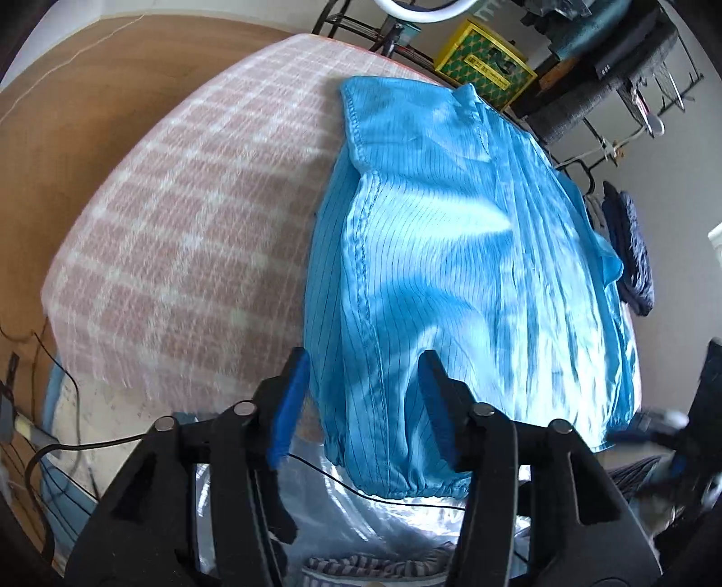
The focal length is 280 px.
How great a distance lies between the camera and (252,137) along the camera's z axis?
0.701 ft

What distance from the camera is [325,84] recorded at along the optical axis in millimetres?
298

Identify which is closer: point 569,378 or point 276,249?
point 276,249

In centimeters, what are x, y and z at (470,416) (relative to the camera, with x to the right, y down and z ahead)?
(3.2, 3.8, 7.0)

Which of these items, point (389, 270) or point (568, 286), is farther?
point (568, 286)

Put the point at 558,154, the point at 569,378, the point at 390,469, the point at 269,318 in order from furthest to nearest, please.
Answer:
the point at 558,154 → the point at 569,378 → the point at 269,318 → the point at 390,469

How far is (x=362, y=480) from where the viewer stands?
117mm

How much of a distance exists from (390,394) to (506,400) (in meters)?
0.122

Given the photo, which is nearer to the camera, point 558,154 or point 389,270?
point 389,270

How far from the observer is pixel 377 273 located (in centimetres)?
16.6

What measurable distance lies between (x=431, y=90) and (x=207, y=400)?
50.1cm

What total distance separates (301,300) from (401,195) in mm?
107

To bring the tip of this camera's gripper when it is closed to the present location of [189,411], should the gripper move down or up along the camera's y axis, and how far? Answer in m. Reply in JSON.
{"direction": "down", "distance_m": 0.035}

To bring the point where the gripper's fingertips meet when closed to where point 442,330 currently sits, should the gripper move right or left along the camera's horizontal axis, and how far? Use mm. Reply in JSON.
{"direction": "right", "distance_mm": 47}

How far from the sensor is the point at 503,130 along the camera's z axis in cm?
45.6

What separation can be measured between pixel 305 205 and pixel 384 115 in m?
0.156

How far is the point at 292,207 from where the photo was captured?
0.199 m

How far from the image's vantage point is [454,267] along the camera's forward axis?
0.220 m

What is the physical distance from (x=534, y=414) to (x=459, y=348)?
134 millimetres

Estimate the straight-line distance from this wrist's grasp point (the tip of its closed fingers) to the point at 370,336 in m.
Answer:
0.016

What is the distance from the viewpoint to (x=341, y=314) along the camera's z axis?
145mm

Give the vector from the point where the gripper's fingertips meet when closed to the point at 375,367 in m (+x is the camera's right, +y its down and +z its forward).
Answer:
(0.007, 0.006, 0.005)

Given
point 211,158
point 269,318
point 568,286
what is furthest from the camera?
point 568,286

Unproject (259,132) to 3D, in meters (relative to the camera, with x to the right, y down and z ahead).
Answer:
(-0.096, -0.142, 0.219)

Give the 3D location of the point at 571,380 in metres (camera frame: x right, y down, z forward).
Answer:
(0.238, 0.108, 0.238)

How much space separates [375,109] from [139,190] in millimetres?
253

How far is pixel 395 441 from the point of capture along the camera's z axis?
123 mm
